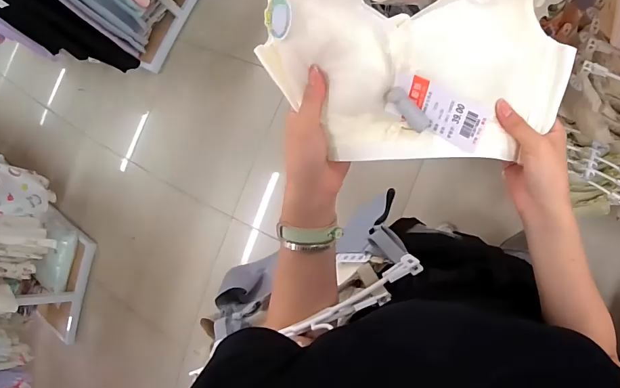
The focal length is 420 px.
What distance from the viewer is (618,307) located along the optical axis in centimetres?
117.5

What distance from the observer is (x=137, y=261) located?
1.675m

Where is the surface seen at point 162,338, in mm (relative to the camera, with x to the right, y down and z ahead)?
(-652, 629, 1652)

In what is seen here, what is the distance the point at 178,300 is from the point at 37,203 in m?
0.686

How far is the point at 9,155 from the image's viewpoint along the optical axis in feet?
6.291

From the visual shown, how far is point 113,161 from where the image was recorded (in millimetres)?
1853

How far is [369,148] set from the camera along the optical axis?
37.1cm

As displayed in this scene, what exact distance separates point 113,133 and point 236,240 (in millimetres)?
863

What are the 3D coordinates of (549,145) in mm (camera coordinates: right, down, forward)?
(210, -39, 323)

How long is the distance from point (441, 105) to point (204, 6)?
163.3cm

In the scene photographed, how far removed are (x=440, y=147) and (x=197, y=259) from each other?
1426 millimetres

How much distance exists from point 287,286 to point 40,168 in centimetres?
208.3

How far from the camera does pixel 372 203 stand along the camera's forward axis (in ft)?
4.520

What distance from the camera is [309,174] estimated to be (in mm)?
380

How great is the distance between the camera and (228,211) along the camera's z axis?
64.55 inches

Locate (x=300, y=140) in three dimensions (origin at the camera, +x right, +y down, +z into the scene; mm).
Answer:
(-8, -48, 373)

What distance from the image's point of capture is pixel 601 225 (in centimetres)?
115.7
